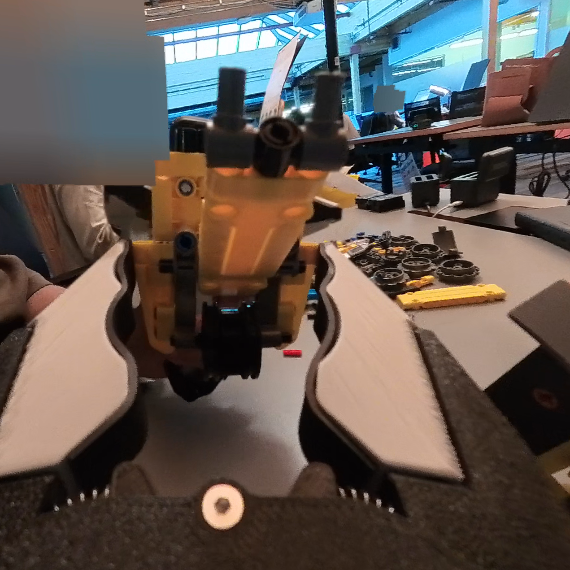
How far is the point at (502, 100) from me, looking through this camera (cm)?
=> 200 centimetres
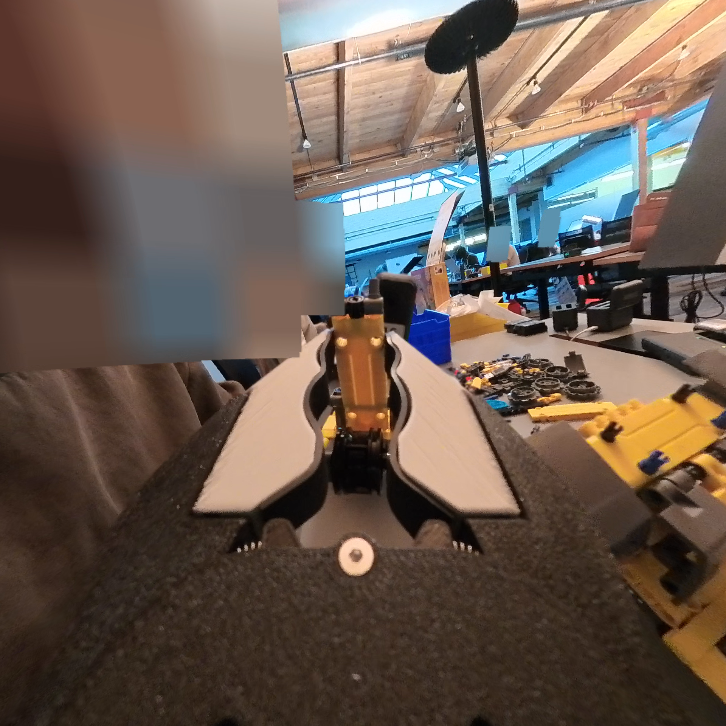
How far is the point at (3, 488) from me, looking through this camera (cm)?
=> 17 centimetres
